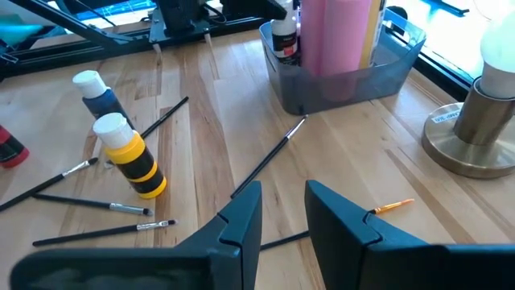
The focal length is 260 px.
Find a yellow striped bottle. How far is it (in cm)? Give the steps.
Location: (127, 153)
Endpoints: (117, 165), (145, 145)
Size in the image = sqrt((145 - 117)^2 + (165 - 145)^2) = 34 px
Physical size: about 3.2 cm
Depth = focal length * physical size / size in the image = 260 * 3.2 / 34 = 24.5 cm
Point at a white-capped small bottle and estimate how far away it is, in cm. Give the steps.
Location: (285, 43)
Endpoints: (272, 34), (296, 32)
Size in the image = sqrt((296 - 272)^2 + (34 - 32)^2) = 24 px
Physical size: about 3.1 cm
Depth = focal length * physical size / size in the image = 260 * 3.1 / 24 = 33.6 cm
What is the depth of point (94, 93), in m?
0.294
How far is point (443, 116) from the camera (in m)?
0.303
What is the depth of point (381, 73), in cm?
33.4
